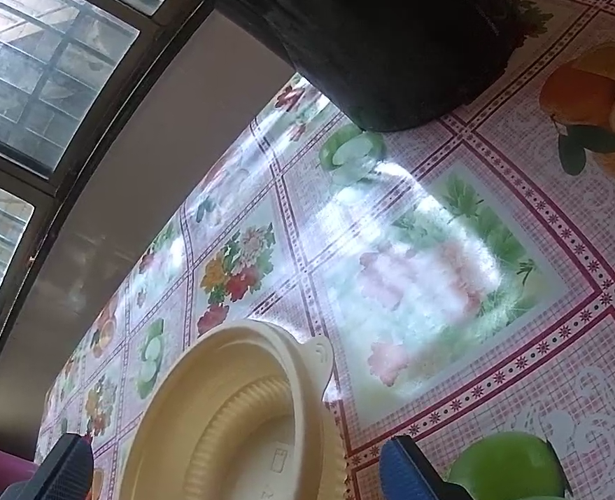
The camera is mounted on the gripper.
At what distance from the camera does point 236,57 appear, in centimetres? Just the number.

95.1

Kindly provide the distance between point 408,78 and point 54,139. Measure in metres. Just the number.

1.305

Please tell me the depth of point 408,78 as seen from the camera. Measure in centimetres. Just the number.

22.0

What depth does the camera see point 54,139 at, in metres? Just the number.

1.178

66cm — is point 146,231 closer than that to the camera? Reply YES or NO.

NO

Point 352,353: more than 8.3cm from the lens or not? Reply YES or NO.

YES

